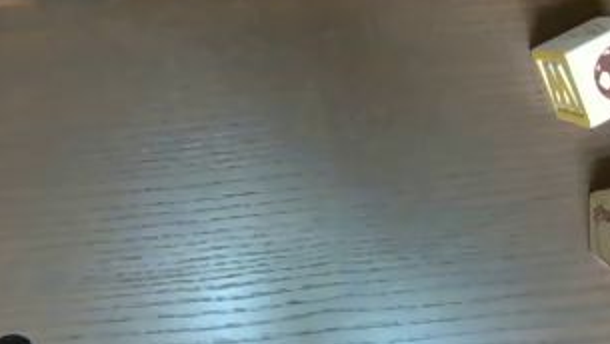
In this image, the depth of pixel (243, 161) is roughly 252 millimeters.
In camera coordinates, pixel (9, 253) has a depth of 254 millimeters.
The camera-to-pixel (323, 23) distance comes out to 244 millimeters.
